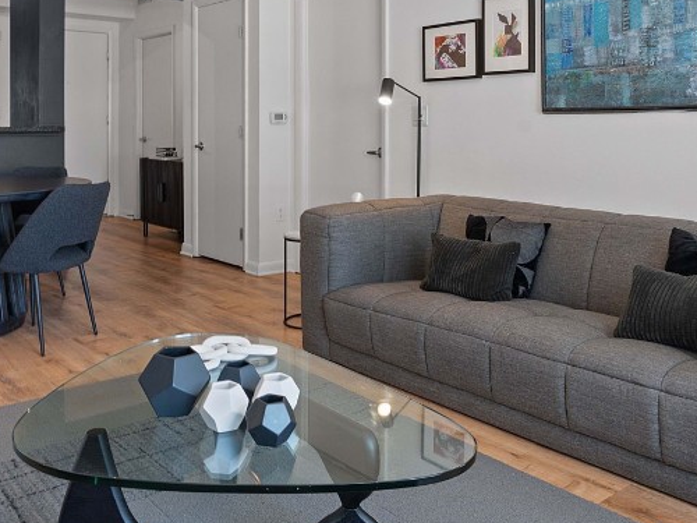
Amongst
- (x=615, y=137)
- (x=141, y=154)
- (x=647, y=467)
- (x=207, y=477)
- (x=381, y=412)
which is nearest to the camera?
(x=207, y=477)

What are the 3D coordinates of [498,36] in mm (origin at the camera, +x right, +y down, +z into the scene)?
(796, -1197, 4055)

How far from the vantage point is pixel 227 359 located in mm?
2211

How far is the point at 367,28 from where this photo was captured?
5.01m

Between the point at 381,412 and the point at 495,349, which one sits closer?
the point at 381,412

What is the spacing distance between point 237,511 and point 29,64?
15.1ft

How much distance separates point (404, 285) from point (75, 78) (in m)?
6.24

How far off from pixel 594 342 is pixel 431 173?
83.4 inches

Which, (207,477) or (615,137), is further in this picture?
(615,137)

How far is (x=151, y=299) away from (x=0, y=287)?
101 centimetres

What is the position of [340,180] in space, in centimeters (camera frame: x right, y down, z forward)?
(-5, -57, 541)

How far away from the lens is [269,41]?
5.57 meters

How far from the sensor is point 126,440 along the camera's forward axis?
187 centimetres

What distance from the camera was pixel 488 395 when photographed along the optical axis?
9.66 ft

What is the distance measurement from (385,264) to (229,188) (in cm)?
272

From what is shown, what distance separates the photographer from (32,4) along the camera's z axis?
565cm

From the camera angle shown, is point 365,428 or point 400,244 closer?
point 365,428

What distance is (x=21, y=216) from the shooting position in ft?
16.1

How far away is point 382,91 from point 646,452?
2486 mm

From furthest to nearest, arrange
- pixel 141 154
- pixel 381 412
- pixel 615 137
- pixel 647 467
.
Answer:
pixel 141 154 > pixel 615 137 > pixel 647 467 > pixel 381 412

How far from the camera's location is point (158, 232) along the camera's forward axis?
813 centimetres

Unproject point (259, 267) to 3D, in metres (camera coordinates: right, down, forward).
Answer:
(-0.65, 0.02, 5.85)

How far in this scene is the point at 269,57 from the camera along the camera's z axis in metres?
5.59
